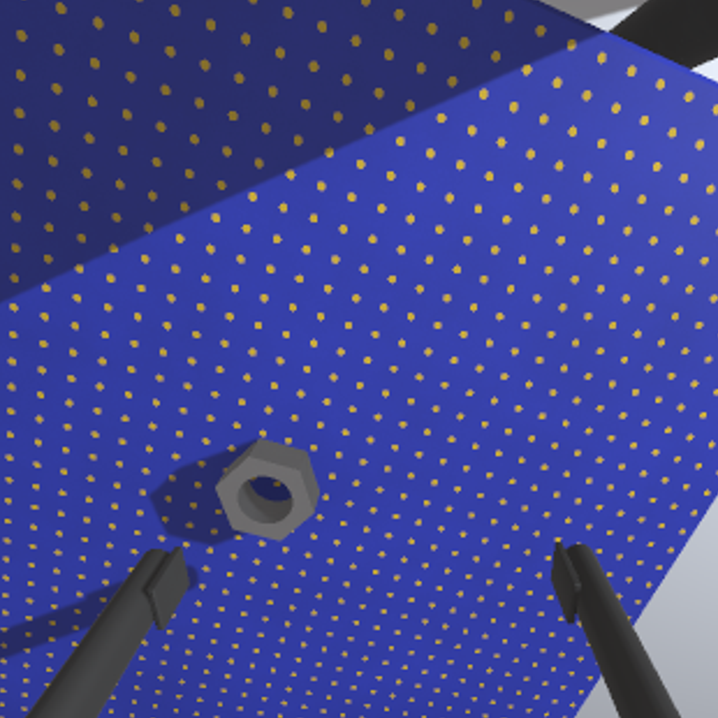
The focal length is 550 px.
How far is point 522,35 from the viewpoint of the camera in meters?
0.175

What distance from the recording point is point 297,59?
0.598ft

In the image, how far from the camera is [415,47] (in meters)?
0.179

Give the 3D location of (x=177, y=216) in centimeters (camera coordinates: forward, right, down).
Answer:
(19.7, -5.7, -4.3)

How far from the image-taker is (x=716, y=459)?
0.664ft

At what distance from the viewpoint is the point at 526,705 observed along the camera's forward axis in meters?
0.243

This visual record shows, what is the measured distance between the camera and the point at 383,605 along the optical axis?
0.232 m

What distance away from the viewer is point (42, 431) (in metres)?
0.221

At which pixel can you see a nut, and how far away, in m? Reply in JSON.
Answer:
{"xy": [260, 508], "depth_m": 0.214}

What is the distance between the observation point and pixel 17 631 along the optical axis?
0.249m
